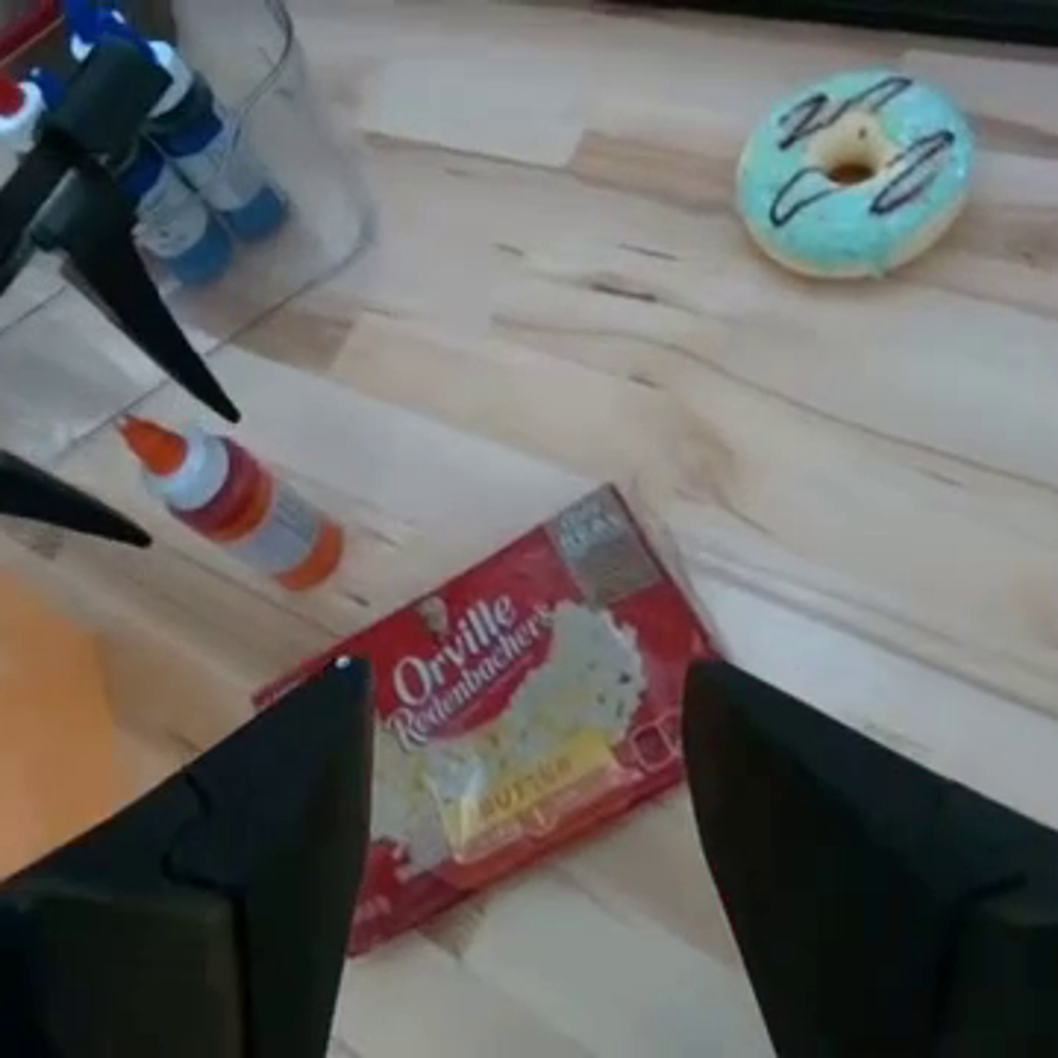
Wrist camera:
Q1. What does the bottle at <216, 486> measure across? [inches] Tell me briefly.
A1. 1.2 inches or so.

